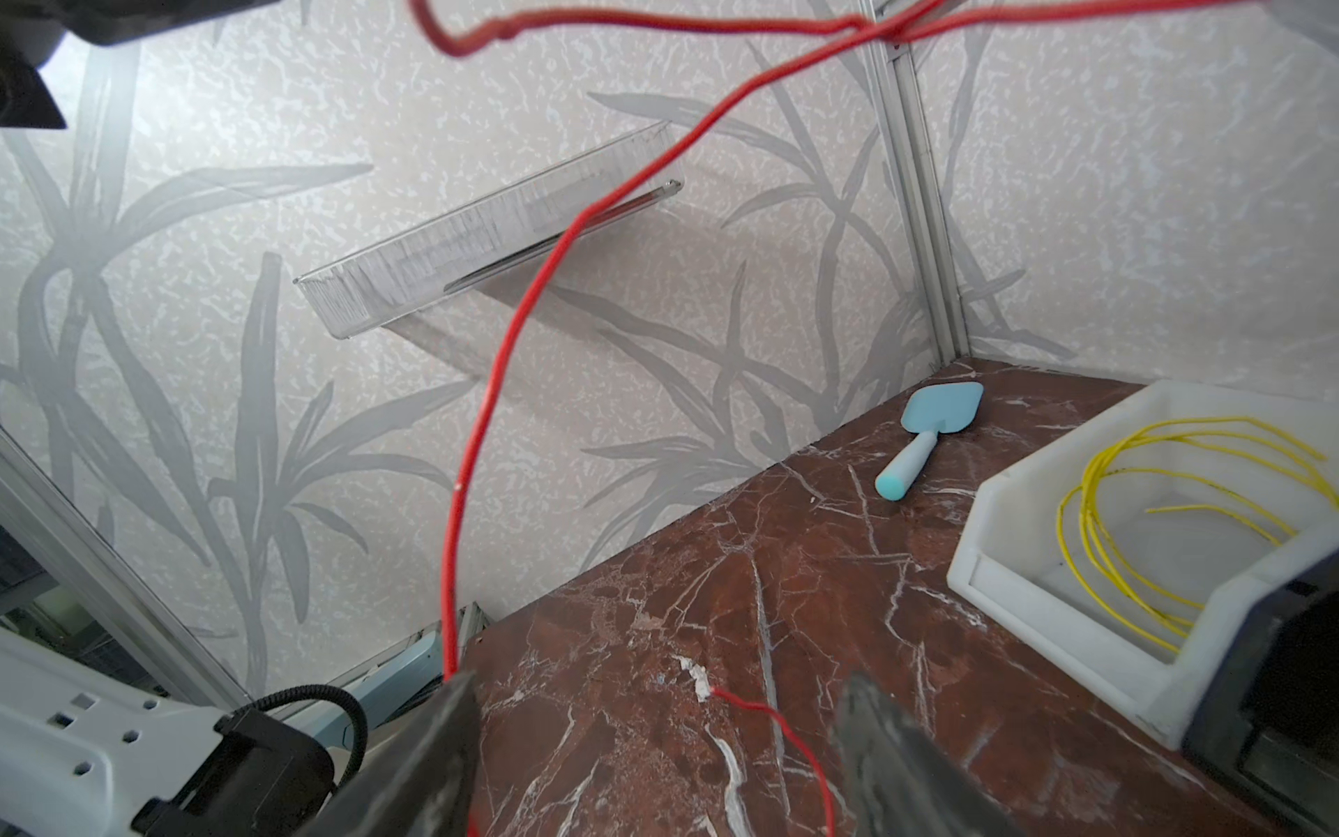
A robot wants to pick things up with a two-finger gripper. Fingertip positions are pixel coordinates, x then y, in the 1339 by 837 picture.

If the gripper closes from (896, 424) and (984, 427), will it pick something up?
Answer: Yes

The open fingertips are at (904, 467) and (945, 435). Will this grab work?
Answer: No

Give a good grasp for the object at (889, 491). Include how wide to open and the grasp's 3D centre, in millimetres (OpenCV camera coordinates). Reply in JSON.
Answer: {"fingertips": [[901, 444], [962, 448]], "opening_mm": 60, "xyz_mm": [283, 23, 478]}

